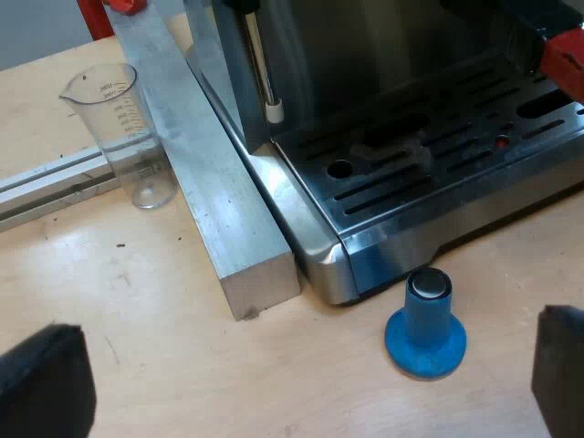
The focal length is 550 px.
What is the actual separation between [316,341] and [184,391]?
9.2 cm

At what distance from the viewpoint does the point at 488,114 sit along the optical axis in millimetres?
417

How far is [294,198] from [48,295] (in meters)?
0.210

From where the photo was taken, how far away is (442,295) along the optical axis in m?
0.305

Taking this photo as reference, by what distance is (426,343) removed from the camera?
1.099ft

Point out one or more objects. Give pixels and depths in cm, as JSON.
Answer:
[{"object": "espresso machine", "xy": [411, 164], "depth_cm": 39.2}, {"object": "blue tamper", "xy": [425, 321], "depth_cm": 31.9}]

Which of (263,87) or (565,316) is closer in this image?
(565,316)

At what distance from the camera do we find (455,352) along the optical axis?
343 mm

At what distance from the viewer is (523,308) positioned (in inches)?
14.60

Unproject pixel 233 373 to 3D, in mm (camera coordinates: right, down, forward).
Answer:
(-44, 93, 369)

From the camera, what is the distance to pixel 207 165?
0.430 m

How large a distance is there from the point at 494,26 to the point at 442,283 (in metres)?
0.135

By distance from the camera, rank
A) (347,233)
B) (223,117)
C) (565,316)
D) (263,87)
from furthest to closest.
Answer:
1. (223,117)
2. (263,87)
3. (347,233)
4. (565,316)

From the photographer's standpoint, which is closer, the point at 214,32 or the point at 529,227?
the point at 214,32

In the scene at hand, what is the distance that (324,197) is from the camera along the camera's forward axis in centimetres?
38.2

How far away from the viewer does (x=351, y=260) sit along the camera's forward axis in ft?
1.165

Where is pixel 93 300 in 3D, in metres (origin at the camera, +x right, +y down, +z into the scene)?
(-0.157, 0.051, 0.425)

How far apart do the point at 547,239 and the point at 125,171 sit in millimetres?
329
